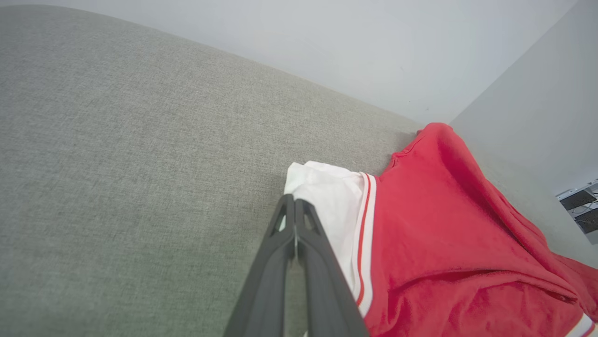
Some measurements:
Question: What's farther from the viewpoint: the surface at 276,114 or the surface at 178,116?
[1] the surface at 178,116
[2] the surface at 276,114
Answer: 2

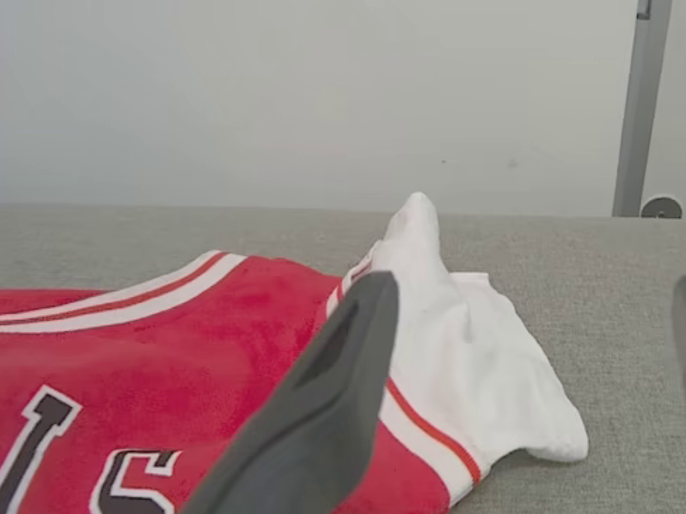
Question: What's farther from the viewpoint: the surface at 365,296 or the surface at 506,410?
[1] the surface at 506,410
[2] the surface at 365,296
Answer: 1

